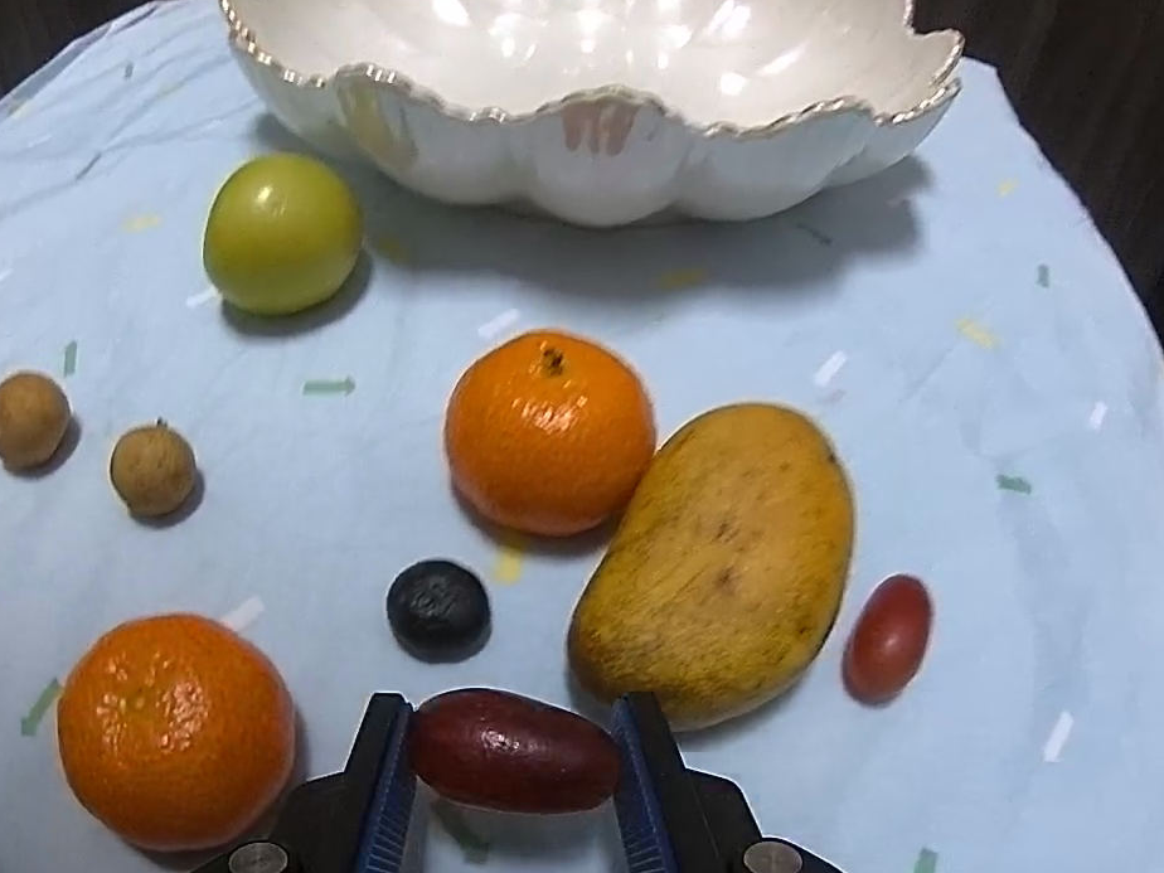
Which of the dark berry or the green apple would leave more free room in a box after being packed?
The dark berry.
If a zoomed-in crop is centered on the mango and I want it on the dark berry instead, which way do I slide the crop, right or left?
Left.
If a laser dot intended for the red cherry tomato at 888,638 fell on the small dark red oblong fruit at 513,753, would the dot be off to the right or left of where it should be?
Left.
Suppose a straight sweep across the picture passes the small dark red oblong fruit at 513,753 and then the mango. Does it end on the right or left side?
Right.
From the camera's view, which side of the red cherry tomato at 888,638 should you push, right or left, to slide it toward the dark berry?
Right.
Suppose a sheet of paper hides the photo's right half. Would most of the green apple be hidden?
No.
